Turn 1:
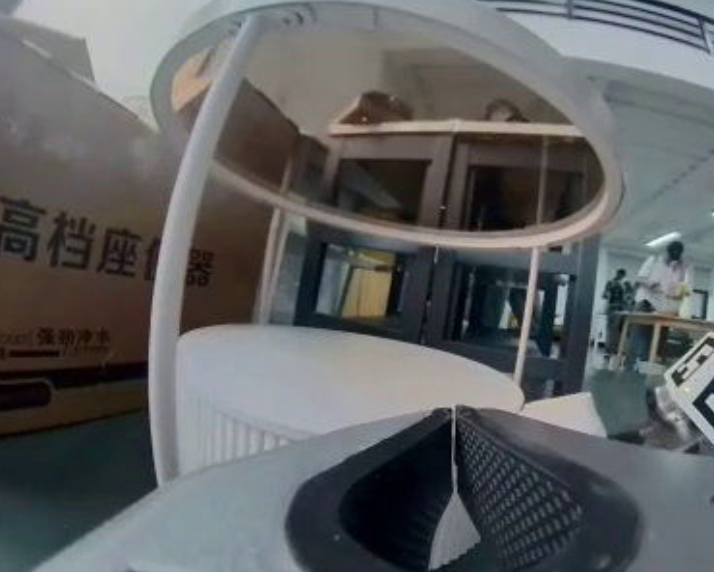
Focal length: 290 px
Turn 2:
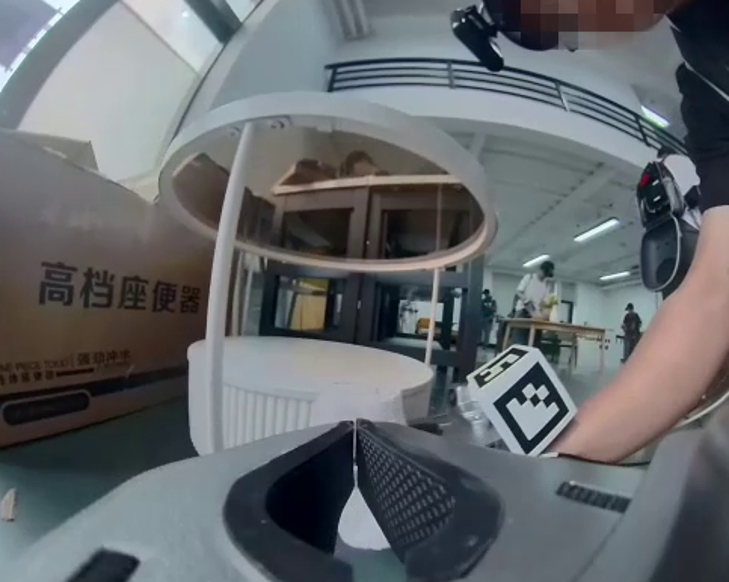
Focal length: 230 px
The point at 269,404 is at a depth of 209 millimeters.
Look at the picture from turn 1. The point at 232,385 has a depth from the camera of 245 millimeters.
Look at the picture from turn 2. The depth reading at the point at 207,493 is 41 millimeters.
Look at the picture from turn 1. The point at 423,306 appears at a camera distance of 709 millimeters.
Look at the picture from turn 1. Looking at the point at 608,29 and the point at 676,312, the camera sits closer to the point at 608,29.
